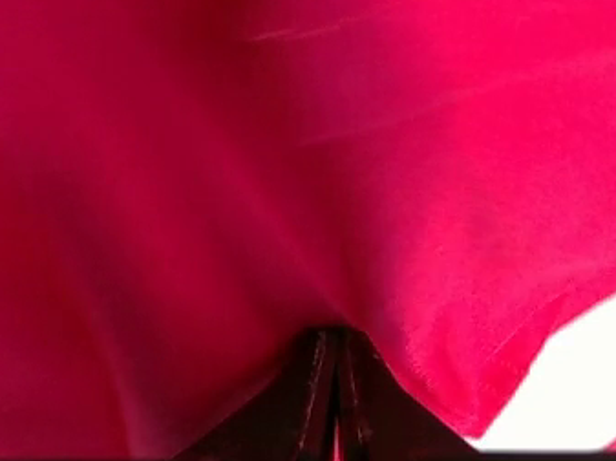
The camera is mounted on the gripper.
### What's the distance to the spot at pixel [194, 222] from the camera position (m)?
0.144 metres

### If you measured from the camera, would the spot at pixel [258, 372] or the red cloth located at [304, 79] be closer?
the red cloth located at [304, 79]

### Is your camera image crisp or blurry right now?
The image is blurry, with soft detail across most of the view.

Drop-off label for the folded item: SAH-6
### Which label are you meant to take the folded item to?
The folded item should go to SAH-6.

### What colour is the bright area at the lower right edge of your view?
It is white.

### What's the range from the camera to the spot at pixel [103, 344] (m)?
0.153 metres

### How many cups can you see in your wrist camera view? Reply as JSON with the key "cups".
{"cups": 0}

